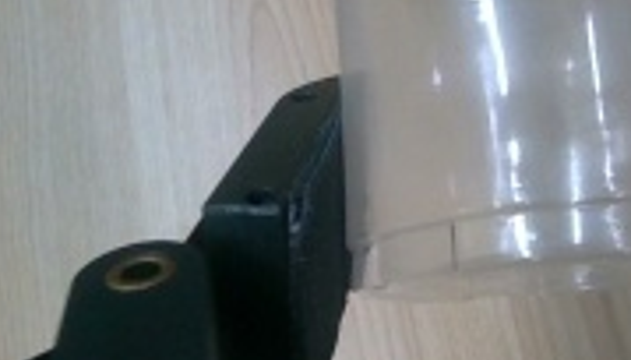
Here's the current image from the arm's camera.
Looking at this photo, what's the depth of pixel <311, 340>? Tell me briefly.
From where the picture was taken, pixel <311, 340> is about 7.9 cm away.
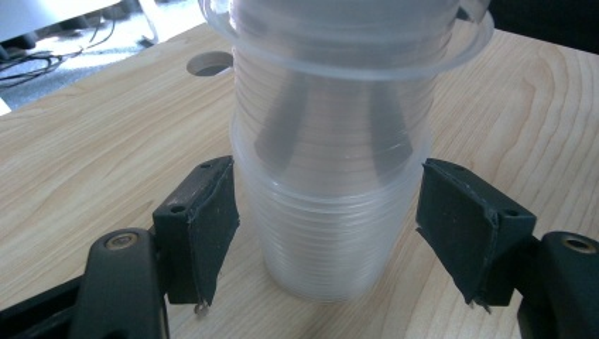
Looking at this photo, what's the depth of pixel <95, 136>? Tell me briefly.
From where the picture was taken, pixel <95, 136> is about 25.0 cm away.
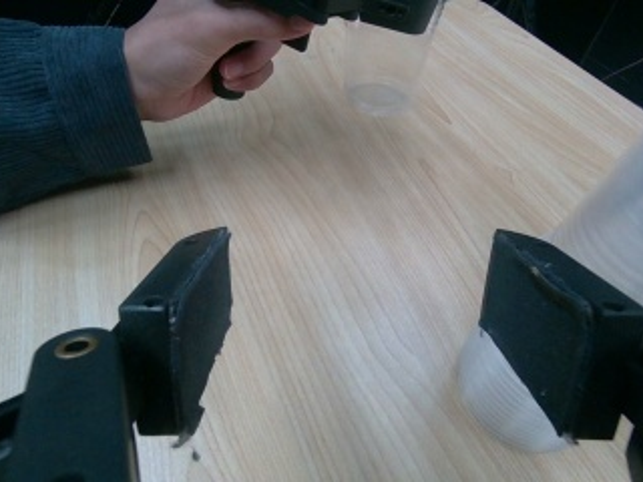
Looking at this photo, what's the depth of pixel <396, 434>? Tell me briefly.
From where the picture was taken, pixel <396, 434> is about 22.5 cm away.
